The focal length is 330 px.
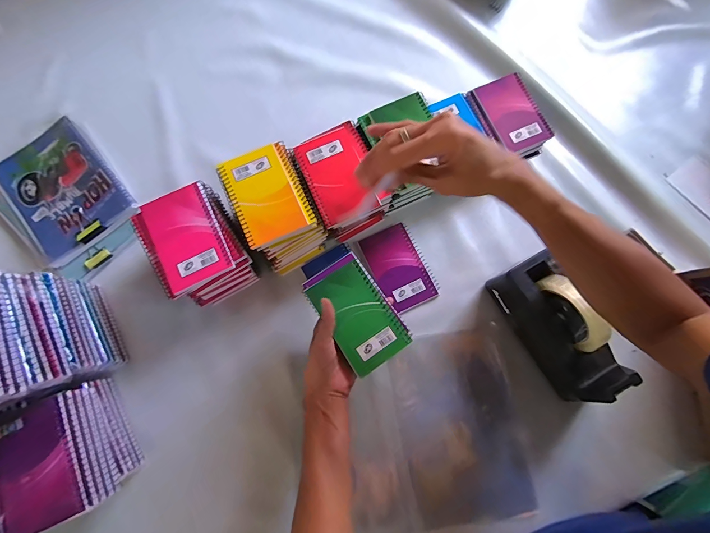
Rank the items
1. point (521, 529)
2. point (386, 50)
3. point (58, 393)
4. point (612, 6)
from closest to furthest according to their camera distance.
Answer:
1. point (58, 393)
2. point (521, 529)
3. point (386, 50)
4. point (612, 6)

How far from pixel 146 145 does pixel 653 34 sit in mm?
958

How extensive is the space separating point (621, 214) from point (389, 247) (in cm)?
39.7

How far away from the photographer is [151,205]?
438mm

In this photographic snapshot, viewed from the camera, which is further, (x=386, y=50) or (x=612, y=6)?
(x=612, y=6)

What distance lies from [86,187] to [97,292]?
6.98 inches

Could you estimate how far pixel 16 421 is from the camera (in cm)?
37.2

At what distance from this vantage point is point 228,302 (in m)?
0.52

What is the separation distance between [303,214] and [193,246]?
0.15m

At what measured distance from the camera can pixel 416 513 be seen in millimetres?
462

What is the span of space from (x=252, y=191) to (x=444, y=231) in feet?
1.03

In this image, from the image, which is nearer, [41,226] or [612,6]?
[41,226]

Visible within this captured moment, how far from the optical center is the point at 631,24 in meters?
0.71

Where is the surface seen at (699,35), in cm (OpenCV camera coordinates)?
(64.7, -43.6, 61.6)

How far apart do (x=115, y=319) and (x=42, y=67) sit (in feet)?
1.72

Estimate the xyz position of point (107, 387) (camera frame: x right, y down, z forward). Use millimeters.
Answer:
(-351, 172, 471)

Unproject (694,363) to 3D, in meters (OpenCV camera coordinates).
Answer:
(0.295, 0.084, 0.290)

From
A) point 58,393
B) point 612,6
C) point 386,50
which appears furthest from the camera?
point 612,6

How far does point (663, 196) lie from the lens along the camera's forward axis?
0.56m

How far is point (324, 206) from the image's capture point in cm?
45.3

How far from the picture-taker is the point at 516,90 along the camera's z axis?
55.1 cm

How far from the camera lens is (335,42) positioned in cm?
62.6

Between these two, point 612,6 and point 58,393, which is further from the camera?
point 612,6
